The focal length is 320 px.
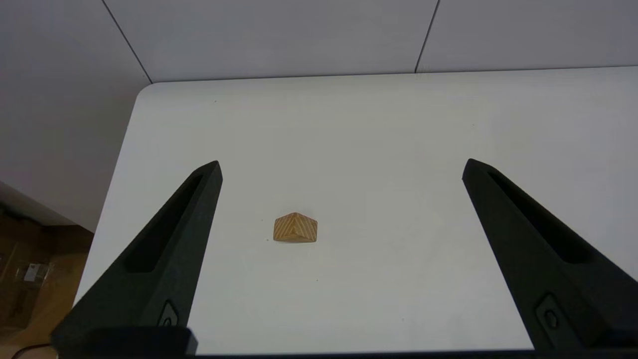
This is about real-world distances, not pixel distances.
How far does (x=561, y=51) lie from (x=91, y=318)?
61.1cm

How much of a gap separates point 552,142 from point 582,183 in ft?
0.22

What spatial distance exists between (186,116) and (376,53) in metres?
0.28

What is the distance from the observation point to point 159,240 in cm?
8.5

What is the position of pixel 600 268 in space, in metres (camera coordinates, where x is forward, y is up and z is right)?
(0.072, -0.019, 0.063)

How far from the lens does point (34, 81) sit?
464mm

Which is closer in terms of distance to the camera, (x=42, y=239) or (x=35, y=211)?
(x=35, y=211)

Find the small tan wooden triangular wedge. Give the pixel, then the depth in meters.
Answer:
(295, 228), 0.340 meters

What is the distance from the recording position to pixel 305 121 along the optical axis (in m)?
0.44

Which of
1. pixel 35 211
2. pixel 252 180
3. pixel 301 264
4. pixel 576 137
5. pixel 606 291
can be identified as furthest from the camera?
pixel 35 211

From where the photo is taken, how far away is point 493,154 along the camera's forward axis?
419 mm

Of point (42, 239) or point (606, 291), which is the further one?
point (42, 239)

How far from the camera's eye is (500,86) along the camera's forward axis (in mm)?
480

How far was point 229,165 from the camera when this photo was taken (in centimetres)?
40.1

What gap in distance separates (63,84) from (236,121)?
0.904ft

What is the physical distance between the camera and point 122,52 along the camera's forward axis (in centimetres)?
42.6

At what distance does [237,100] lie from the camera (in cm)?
45.4

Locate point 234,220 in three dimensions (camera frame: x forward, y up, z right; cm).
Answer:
(36.6, -4.1, -10.2)
